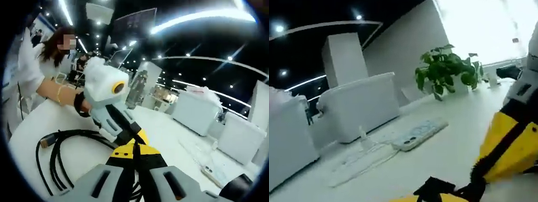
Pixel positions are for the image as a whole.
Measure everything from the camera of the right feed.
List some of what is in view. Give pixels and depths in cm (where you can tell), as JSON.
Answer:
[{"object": "potted plant", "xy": [446, 72], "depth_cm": 76.6}, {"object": "black Velcro strap", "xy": [435, 186], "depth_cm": 14.1}, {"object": "thin white cord", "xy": [365, 170]}, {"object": "white power strip", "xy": [418, 135], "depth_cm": 31.9}]

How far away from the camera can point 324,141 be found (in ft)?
2.676

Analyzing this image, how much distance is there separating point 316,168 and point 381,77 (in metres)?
0.503

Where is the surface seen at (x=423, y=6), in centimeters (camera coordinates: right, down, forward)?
(30.9, -204.6, 257.1)

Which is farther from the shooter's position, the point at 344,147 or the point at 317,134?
the point at 317,134

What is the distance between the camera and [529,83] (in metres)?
0.101

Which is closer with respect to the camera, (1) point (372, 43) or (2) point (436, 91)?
(2) point (436, 91)

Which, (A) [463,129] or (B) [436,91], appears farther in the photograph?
(B) [436,91]

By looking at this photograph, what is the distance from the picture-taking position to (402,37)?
3192mm

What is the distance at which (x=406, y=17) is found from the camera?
116.82 inches

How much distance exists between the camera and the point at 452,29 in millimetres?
2286

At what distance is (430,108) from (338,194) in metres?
0.575

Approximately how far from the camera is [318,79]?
15.729 ft

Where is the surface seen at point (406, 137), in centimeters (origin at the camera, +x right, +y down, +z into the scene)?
(0.6, 8.6, 33.1)

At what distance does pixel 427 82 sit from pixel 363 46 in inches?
158.48

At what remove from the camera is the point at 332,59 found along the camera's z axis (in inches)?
103.61

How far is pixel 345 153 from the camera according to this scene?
1.454 feet

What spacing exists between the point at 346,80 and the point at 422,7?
2.177m
